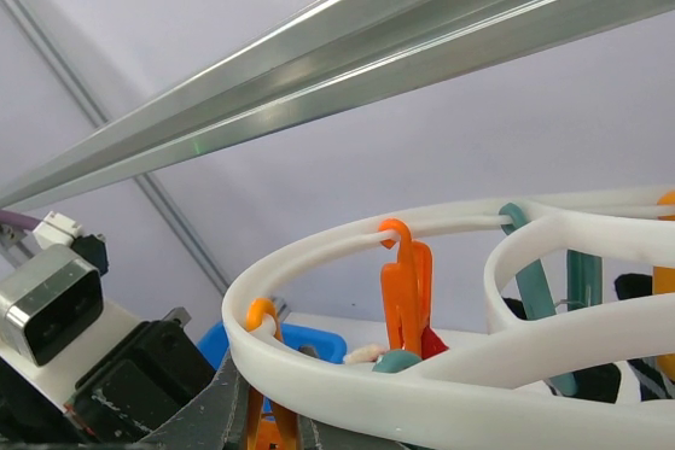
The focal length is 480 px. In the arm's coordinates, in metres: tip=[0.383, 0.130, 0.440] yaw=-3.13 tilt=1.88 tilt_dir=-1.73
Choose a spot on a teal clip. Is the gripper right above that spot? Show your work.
Teal clip: pixel (592, 267)
Spot straight below the gripper: (277, 356)
Error right in the picture ≈ 0.096 m
Error up in the picture ≈ 0.004 m
Picture right, in the arm's axes = (cos(yaw), sin(yaw)) = (cos(-3.13), sin(-3.13)) = (-1.000, -0.012)
Picture up, in the arm's axes = (-sin(yaw), cos(yaw)) = (0.012, -1.000)
Move = error right · picture right + error up · picture up = 0.096 · (-1.000, -0.012) + 0.004 · (0.012, -1.000) = (-0.096, -0.005) m
Target = tip + move = (0.383, 0.130) + (-0.096, -0.005) = (0.287, 0.125) m
Distance to move = √((-0.096)² + (-0.005)²) = 0.096 m
Lined up (within 0.02 m)? 0.096 ≥ 0.02, so no
